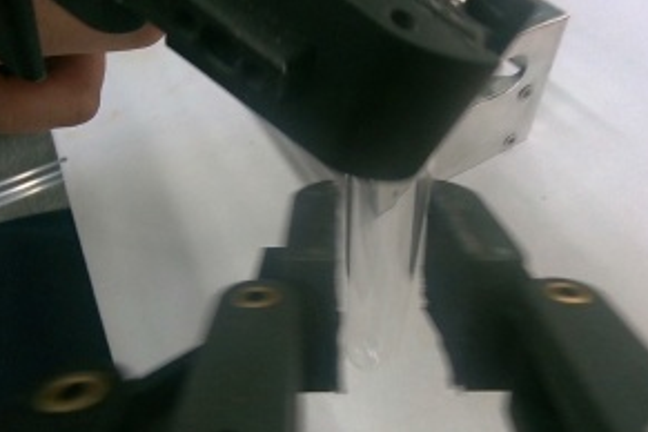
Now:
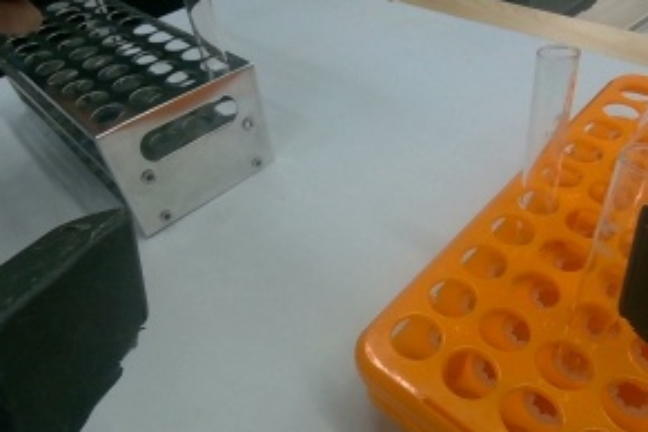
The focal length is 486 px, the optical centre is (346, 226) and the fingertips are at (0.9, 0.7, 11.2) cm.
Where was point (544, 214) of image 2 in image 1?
out of view
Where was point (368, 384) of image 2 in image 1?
out of view
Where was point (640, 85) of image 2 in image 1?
out of view
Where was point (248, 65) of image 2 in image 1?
[561, 17]
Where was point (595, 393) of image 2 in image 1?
out of view
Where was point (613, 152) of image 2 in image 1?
out of view
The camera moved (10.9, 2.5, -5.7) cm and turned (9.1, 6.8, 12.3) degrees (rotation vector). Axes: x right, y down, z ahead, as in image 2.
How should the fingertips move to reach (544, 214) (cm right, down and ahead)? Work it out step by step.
Same point in image 1: out of view, so can't triangulate
Depth ≈ 20.9 cm
Right of the camera = (x - centre x) × depth / focal length = (544 - 346) × 20.9 / 486 = 8.5 cm
Down from the camera = (y - centre y) × depth / focal length = (214 - 226) × 20.9 / 486 = -0.5 cm
Offset = (right, down, depth) - fingertips = (8.5, -0.5, 20.9) - (0.9, 0.7, 11.2) = (7.6, -1.2, 9.7) cm
Between the fingers? no
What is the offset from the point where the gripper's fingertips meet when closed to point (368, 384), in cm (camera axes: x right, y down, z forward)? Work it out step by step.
Same point in image 1: out of view, so can't triangulate
Depth ≈ 17.1 cm
Right of the camera = (x - centre x) × depth / focal length = (368 - 346) × 17.1 / 486 = 0.8 cm
Down from the camera = (y - centre y) × depth / focal length = (384 - 226) × 17.1 / 486 = 5.6 cm
Offset = (right, down, depth) - fingertips = (0.8, 5.6, 17.1) - (0.9, 0.7, 11.2) = (-0.1, 4.9, 5.9) cm
Between the fingers? no
